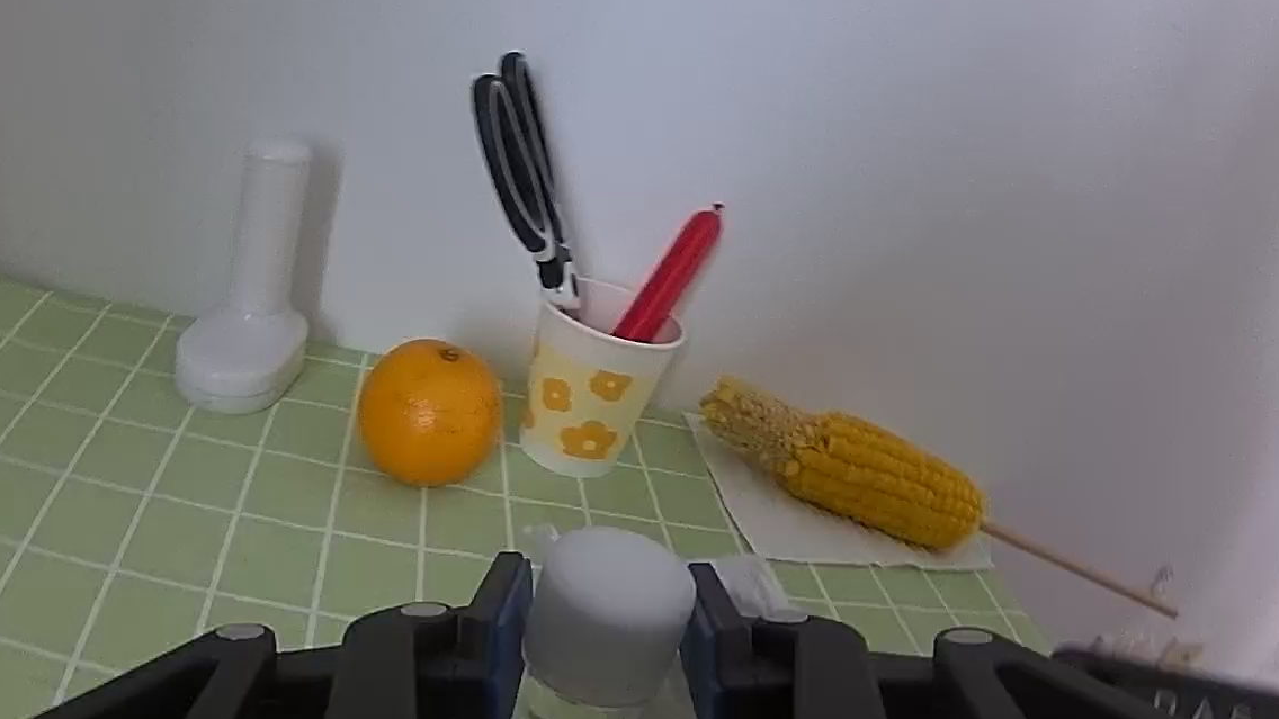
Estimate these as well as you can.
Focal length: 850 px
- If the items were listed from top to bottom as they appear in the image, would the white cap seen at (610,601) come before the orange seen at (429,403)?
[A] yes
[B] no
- B
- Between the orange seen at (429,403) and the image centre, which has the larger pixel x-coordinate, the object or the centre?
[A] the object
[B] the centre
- B
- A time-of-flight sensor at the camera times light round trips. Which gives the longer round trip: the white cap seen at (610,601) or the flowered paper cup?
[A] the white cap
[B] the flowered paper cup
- B
